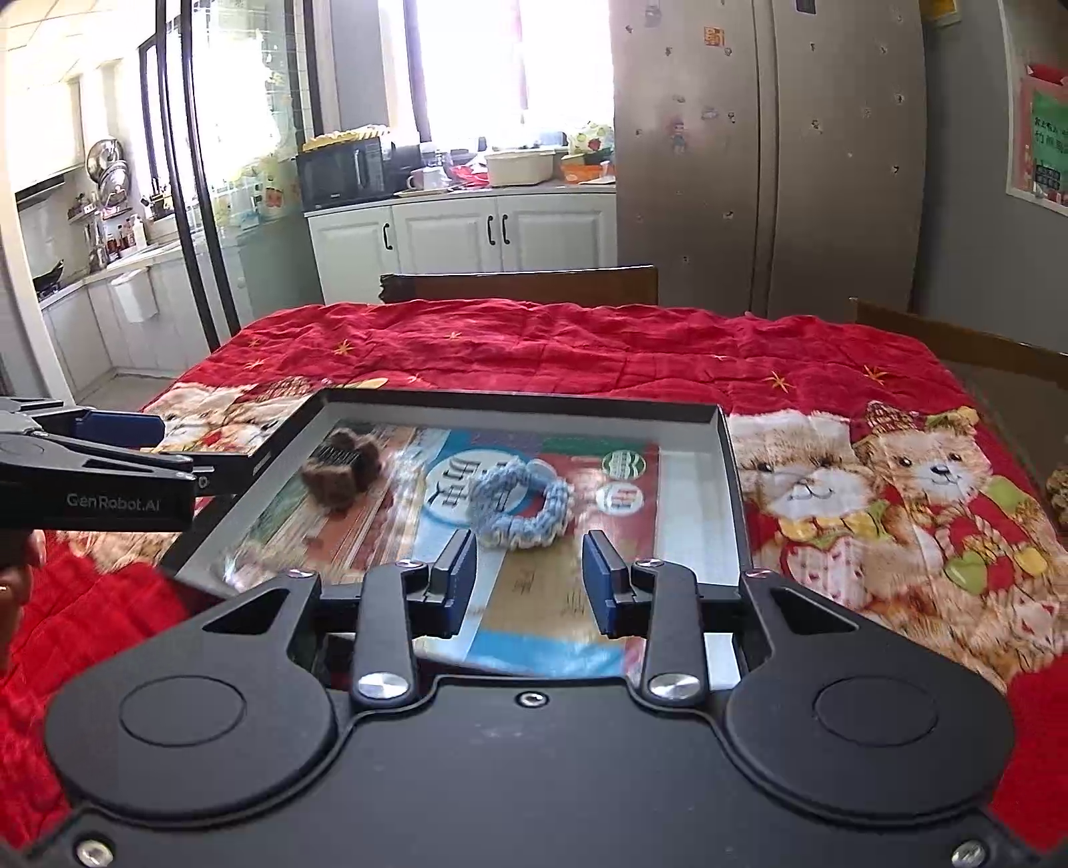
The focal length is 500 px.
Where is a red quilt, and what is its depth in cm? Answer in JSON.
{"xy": [880, 493], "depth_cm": 28.6}
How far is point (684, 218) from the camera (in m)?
1.231
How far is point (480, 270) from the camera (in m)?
1.848
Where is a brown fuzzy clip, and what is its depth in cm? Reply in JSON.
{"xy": [342, 468], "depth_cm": 30.7}
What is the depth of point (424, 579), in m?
0.095
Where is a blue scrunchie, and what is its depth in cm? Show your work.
Location: (494, 529)
Edge pixels: (468, 503), (573, 503)
Span in pixels = 573 - 468 = 105 px
Real span ~ 6.1 cm
Depth = focal length * real span / span in pixels = 500 * 6.1 / 105 = 29.0 cm
